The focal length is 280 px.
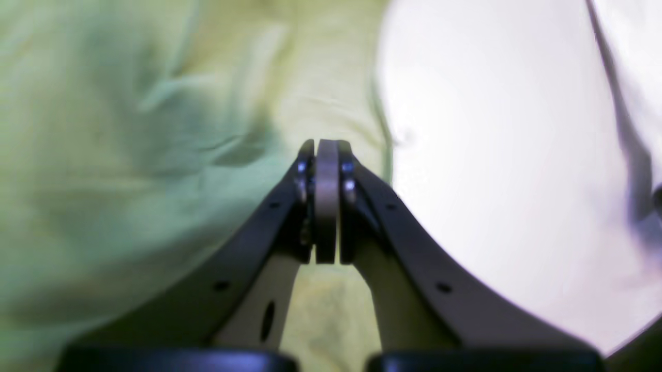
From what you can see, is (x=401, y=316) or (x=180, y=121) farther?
(x=180, y=121)

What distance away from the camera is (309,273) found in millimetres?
191

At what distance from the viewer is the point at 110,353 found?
0.129 feet

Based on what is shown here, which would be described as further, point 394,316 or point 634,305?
point 634,305

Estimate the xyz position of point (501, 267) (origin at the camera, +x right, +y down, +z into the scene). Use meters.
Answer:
(0.129, 0.062, 0.215)

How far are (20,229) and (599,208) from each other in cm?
41.3

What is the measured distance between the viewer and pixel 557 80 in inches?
9.26

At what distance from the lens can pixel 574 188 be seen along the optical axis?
23.1cm

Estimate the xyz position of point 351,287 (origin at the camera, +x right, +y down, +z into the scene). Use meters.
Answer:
(0.014, 0.070, 0.196)

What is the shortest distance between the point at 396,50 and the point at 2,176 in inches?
10.36

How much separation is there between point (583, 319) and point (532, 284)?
0.181ft

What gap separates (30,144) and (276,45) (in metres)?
0.16

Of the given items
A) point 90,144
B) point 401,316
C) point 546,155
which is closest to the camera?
point 401,316

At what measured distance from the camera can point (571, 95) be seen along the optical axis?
9.33 inches

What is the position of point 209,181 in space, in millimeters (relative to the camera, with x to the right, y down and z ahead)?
(-79, -3, 182)

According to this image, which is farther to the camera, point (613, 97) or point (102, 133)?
point (613, 97)

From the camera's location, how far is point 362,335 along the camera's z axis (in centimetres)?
19.5

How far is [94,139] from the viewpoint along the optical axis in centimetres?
17.2

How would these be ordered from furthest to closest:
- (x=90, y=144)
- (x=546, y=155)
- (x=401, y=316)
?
1. (x=546, y=155)
2. (x=90, y=144)
3. (x=401, y=316)

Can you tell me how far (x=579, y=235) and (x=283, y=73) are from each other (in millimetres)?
265

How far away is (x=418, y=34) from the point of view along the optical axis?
0.696ft

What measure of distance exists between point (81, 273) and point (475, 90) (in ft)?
0.97

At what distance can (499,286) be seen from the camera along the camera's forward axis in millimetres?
213
